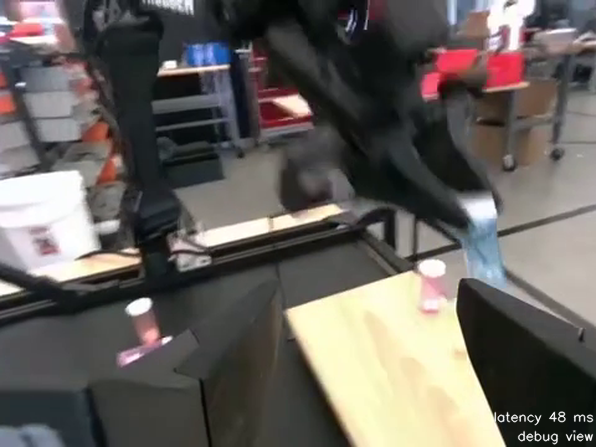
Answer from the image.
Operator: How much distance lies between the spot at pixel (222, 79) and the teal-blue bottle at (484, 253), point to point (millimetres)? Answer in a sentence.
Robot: A string stretched from the spot at pixel (222, 79) to the teal-blue bottle at (484, 253) would measure 4350 millimetres.
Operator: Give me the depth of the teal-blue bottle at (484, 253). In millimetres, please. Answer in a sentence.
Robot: The estimated depth of the teal-blue bottle at (484, 253) from the camera is 257 millimetres.
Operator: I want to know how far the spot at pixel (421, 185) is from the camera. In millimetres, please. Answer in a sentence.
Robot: The spot at pixel (421, 185) lies at roughly 247 millimetres from the camera.
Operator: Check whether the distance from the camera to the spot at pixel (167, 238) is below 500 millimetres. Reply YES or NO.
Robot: NO
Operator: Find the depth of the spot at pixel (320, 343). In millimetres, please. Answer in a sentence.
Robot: Measured from the camera, the spot at pixel (320, 343) is 464 millimetres away.
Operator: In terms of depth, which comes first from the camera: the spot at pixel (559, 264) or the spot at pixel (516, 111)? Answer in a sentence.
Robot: Depth-wise, of the spot at pixel (559, 264) and the spot at pixel (516, 111), the nearer is the spot at pixel (559, 264).
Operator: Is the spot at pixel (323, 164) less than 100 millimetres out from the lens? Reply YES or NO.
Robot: NO
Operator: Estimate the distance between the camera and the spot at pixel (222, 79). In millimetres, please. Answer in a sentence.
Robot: The spot at pixel (222, 79) sits 4238 millimetres from the camera.
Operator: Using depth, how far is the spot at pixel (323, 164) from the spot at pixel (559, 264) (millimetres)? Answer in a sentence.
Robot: Measured in 3D, the distance from the spot at pixel (323, 164) to the spot at pixel (559, 264) is 2336 millimetres.
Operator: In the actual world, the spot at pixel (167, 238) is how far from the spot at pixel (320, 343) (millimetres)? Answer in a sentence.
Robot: From the spot at pixel (167, 238) to the spot at pixel (320, 343) it is 353 millimetres.
